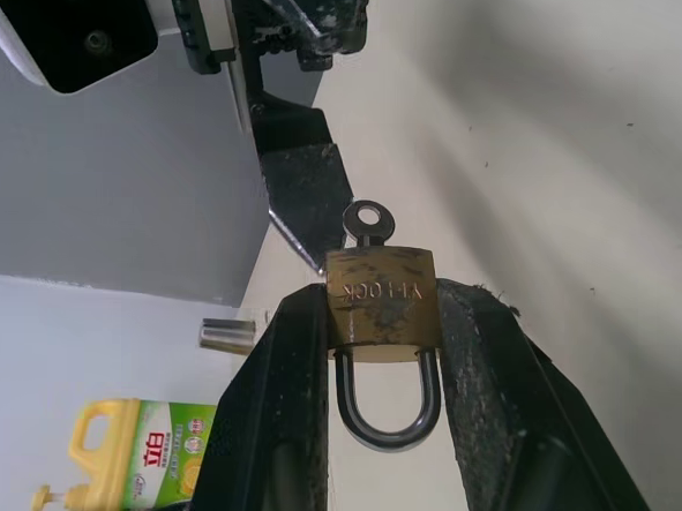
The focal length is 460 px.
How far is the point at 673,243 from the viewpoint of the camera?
0.12 metres

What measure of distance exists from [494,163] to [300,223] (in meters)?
0.11

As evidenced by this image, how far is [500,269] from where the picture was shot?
0.18 m

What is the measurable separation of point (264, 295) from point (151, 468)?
215 millimetres

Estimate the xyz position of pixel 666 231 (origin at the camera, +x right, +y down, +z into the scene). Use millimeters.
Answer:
(87, -6, 120)

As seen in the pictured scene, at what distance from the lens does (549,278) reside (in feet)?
0.51

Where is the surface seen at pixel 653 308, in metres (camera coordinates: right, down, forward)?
(0.084, 0.014, 0.120)

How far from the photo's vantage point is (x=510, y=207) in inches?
7.08

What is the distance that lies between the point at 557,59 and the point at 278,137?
4.40 inches

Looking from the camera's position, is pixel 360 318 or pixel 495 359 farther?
pixel 360 318

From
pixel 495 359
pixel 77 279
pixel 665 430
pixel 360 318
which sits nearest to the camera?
pixel 495 359

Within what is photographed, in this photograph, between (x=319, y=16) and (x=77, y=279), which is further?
(x=77, y=279)

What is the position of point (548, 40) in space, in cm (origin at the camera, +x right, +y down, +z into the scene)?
(8.1, -8.4, 17.5)

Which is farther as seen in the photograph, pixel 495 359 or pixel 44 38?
pixel 44 38

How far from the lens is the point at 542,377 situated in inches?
2.55

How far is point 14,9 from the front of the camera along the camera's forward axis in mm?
117

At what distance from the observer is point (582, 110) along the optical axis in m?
0.15

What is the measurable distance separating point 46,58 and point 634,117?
172 millimetres

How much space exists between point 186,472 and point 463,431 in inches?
17.75

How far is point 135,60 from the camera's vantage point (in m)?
0.14

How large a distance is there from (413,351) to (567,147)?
4.28 inches

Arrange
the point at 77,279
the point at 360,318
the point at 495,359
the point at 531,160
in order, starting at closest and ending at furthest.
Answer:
the point at 495,359 < the point at 360,318 < the point at 531,160 < the point at 77,279

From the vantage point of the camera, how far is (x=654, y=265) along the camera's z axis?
0.12 meters
